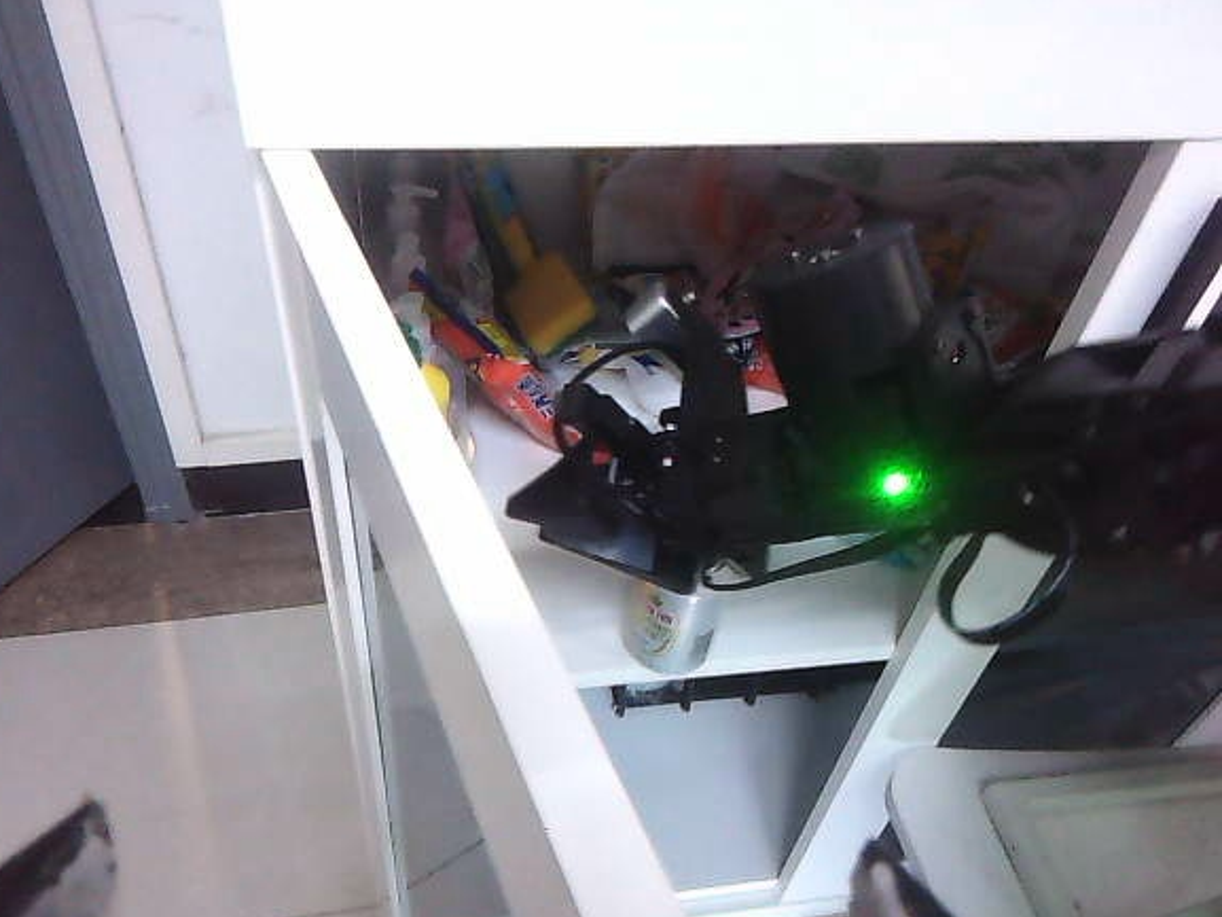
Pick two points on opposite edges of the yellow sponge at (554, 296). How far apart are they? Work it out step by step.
True span ~ 7.5 cm
Edges: (517, 325), (578, 279)
Apparent span = sqrt((578 - 517)**2 + (325 - 279)**2) = 76 px
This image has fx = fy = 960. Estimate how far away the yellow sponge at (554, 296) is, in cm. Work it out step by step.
Distance = focal length * true span / apparent span = 960 * 7.5 / 76 = 94.7 cm
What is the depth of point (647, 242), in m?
1.046
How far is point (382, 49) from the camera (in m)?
0.365
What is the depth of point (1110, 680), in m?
0.791
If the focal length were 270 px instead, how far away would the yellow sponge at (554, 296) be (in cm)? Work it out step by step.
Distance = focal length * true span / apparent span = 270 * 7.5 / 76 = 26.6 cm
